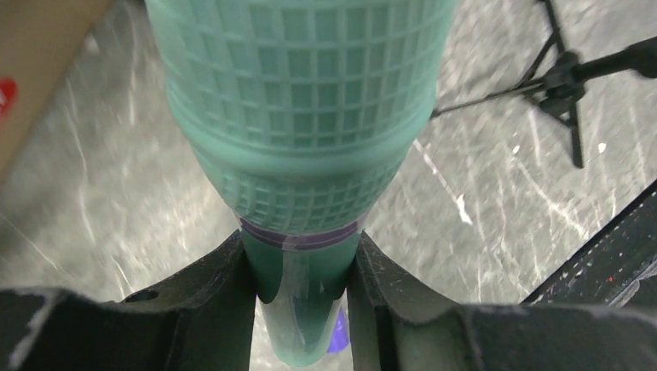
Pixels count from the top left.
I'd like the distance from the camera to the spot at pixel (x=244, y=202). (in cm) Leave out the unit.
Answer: 7.3
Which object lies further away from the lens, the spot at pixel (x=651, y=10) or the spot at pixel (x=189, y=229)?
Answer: spot at pixel (x=651, y=10)
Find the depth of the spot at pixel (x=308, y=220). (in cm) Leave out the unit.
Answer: 7.6
